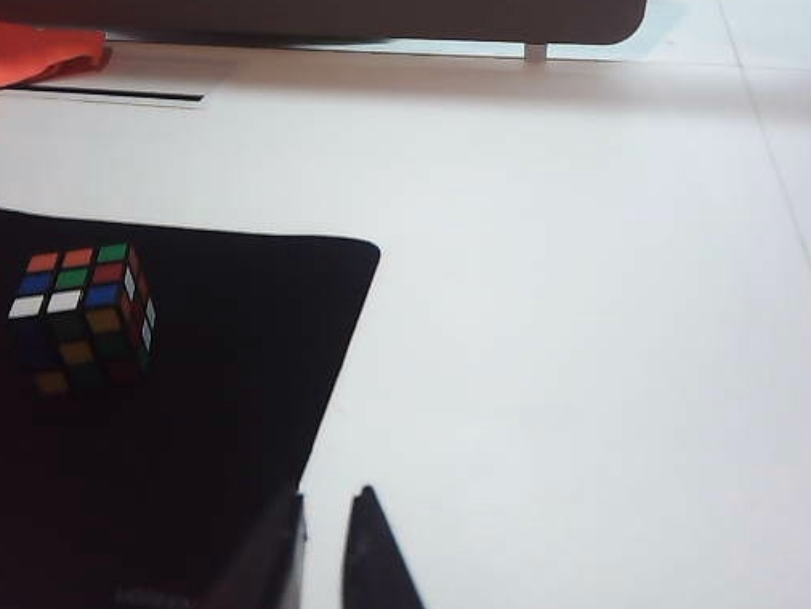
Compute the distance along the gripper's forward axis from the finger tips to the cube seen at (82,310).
23.8 cm.

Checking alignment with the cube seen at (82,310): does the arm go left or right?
Left.

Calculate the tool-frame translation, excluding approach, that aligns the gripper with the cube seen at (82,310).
Left by 16.2 cm and down by 15.2 cm.

